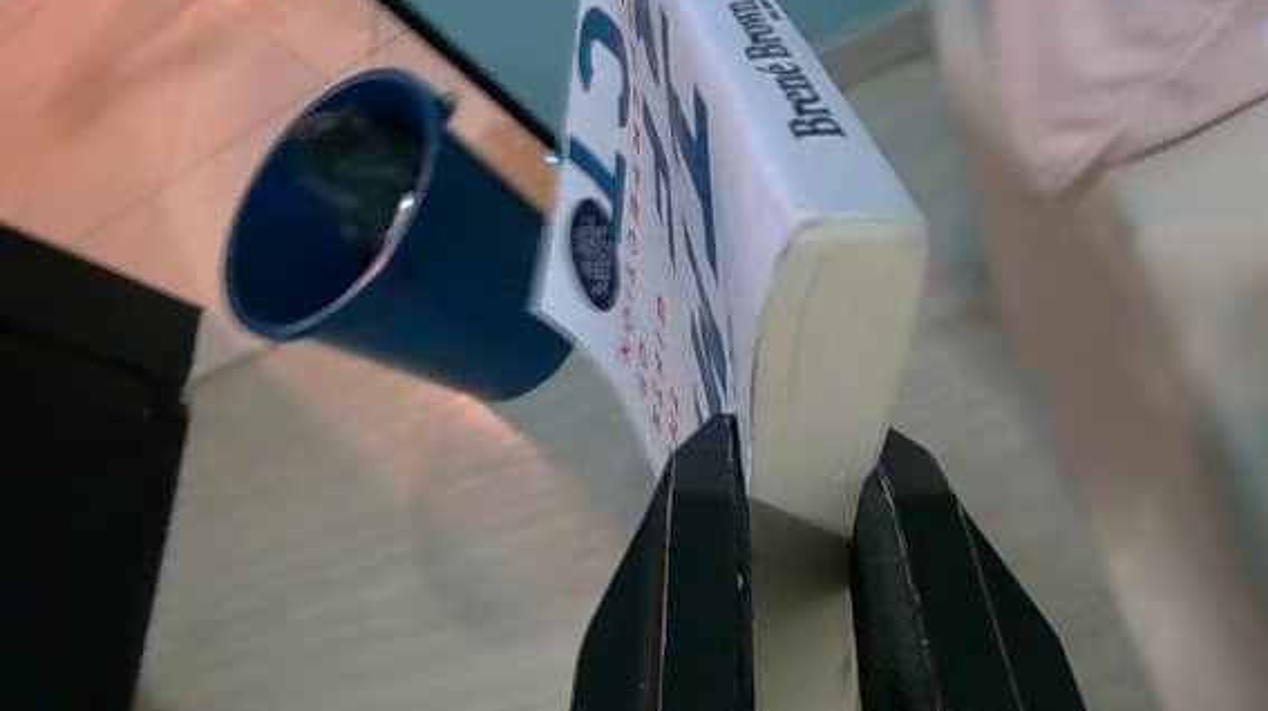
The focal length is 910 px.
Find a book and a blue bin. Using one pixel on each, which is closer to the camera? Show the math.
Book: pixel (703, 130), depth: about 10.5 cm
Blue bin: pixel (434, 309), depth: about 89.4 cm
Depths: 10.5 < 89.4
Closer to the camera: book
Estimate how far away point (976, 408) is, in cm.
80.3
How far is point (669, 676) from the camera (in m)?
0.067
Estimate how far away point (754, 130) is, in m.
0.084
